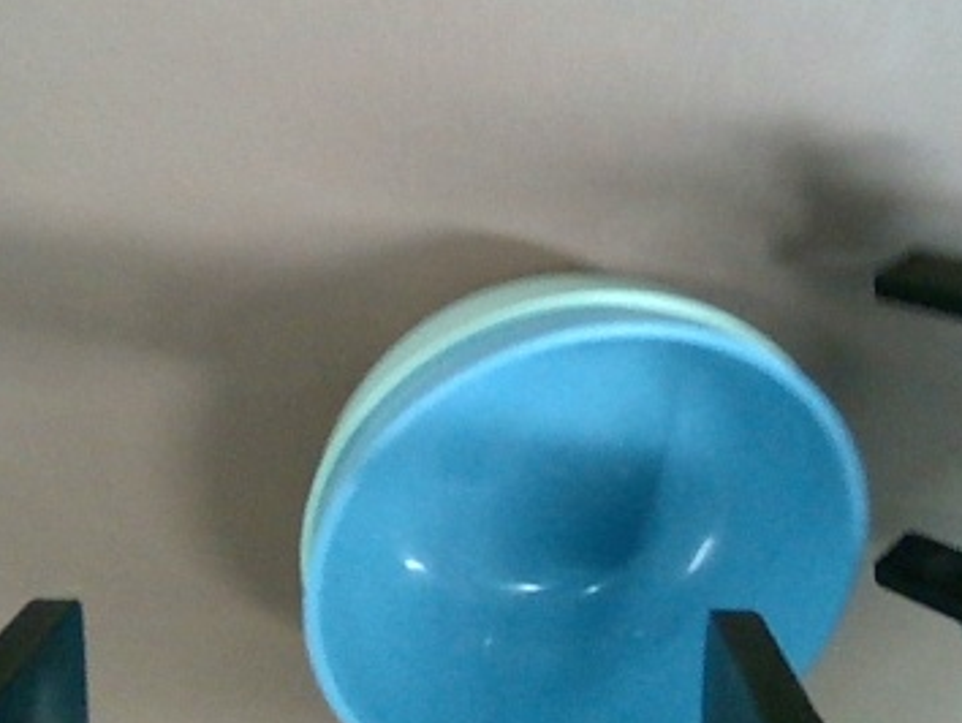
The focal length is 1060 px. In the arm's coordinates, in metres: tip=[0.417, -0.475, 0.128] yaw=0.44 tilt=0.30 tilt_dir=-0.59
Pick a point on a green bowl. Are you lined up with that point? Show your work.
Green bowl: at (425, 341)
Where the gripper would land: (362, 440)
Error right in the image ≈ 0.018 m
Error up in the image ≈ 0.012 m
Image right, in the arm's axes = (cos(yaw), sin(yaw)) = (cos(0.44), sin(0.44)) = (0.905, 0.426)
Image up, in the arm's axes = (-sin(yaw), cos(yaw)) = (-0.426, 0.905)
Move = error right · image right + error up · image up = 0.018 · (0.905, 0.426) + 0.012 · (-0.426, 0.905) = (0.011, 0.019) m
New position = tip + move = (0.417, -0.475) + (0.011, 0.019) = (0.428, -0.456) m
Distance to move = √(0.011² + 0.019²) = 0.022 m
Lined up (within 0.02 m)? 0.022 ≥ 0.02, so no
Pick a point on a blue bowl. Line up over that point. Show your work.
Blue bowl: at (585, 561)
Where the gripper would land: (362, 440)
Error right in the image ≈ 0.064 m
Error up in the image ≈ -0.070 m
Image right, in the arm's axes = (cos(yaw), sin(yaw)) = (cos(0.44), sin(0.44)) = (0.905, 0.426)
Image up, in the arm's axes = (-sin(yaw), cos(yaw)) = (-0.426, 0.905)
Move = error right · image right + error up · image up = 0.064 · (0.905, 0.426) + (-0.070) · (-0.426, 0.905) = (0.088, -0.036) m
New position = tip + move = (0.417, -0.475) + (0.088, -0.036) = (0.505, -0.511) m
Distance to move = √(0.088² + (-0.036)²) = 0.095 m
Lined up before the move (within 0.02 m)? 0.095 ≥ 0.02, so no
